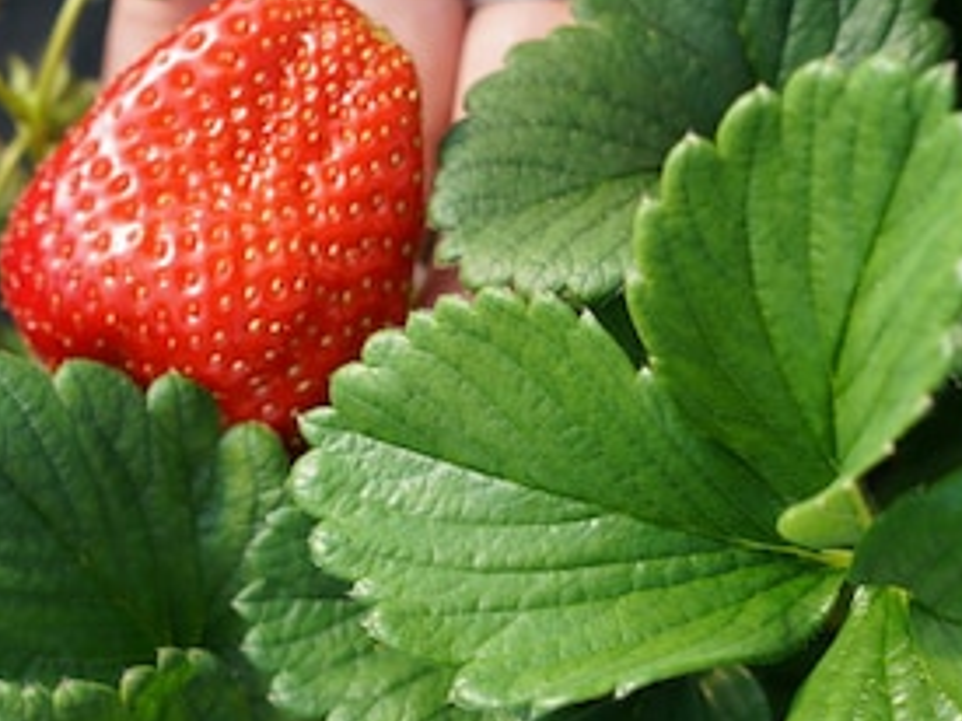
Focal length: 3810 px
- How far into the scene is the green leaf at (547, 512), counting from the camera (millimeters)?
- I'd say 372 mm.
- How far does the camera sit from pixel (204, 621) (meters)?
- Pixel (204, 621) sits about 0.411 m away.
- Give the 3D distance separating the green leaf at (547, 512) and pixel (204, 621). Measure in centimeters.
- About 5.3 cm.
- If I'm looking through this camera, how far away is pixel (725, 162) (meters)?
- Maybe 0.361 m.
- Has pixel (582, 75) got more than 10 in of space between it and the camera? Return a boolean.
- true
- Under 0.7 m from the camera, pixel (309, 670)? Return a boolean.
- true
